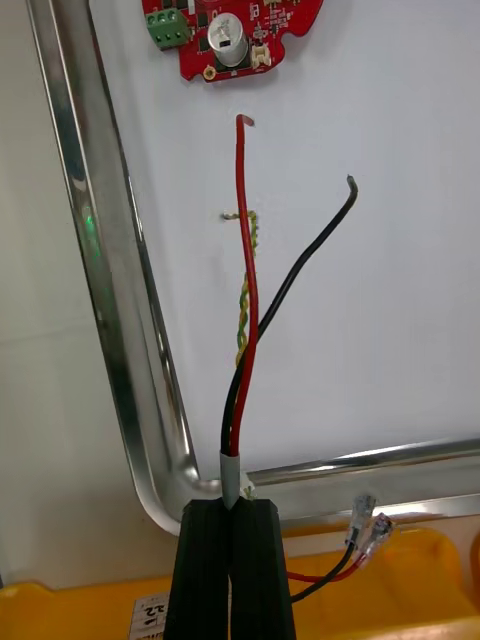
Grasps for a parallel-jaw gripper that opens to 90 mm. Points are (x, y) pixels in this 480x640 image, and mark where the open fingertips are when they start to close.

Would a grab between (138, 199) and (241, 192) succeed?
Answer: No

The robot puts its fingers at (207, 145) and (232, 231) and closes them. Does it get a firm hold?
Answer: No

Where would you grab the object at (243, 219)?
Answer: [[208, 227], [289, 259]]

